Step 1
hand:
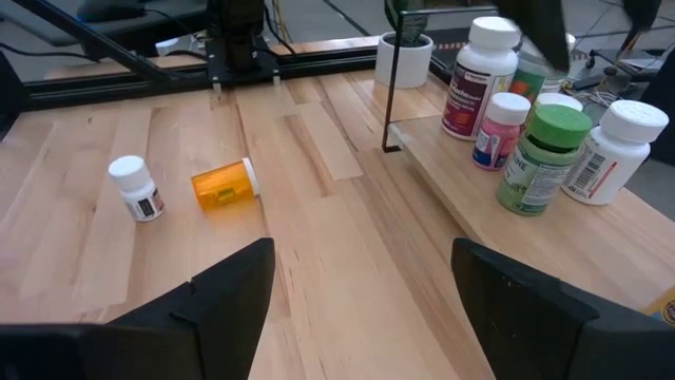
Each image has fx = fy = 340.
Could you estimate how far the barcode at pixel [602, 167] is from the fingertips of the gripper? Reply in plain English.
It's 320 mm.
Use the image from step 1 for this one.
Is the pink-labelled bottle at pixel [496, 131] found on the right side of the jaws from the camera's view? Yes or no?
Yes
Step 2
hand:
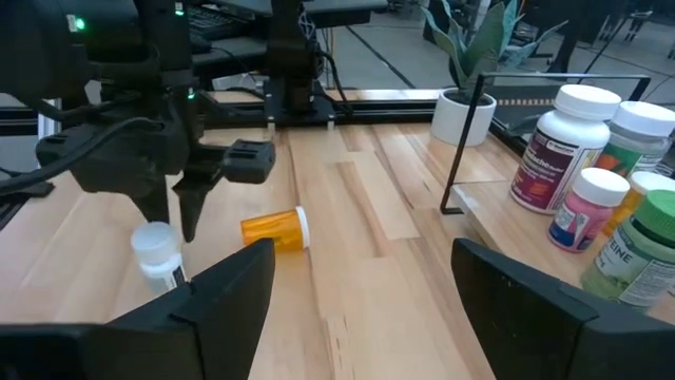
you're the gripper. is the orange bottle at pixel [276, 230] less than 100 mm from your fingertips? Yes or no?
No
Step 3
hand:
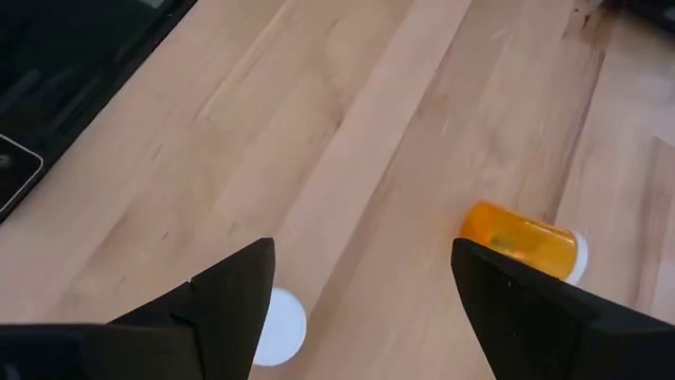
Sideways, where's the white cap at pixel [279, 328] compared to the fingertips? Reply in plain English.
Approximately 36 mm to the left.
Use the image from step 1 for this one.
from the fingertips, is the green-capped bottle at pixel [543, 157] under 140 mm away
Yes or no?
No
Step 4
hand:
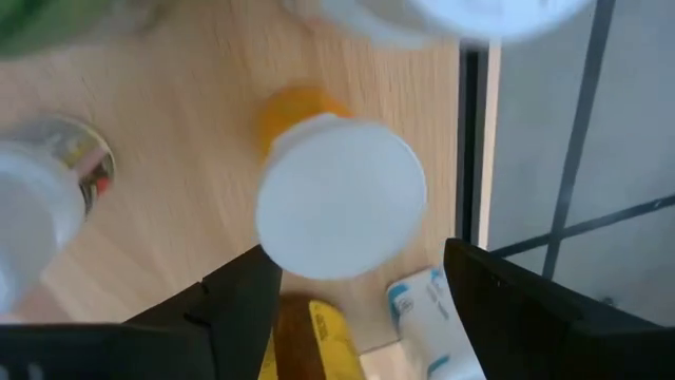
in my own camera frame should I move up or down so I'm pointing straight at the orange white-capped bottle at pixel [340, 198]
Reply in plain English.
Up.
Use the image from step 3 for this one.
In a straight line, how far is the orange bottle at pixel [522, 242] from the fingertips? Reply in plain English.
Distance is 161 mm.
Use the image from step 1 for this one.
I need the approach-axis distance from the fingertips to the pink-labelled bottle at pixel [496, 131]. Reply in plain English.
About 256 mm along the axis.
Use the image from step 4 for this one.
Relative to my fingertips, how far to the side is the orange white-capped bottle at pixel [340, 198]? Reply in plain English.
Around 10 mm to the left.
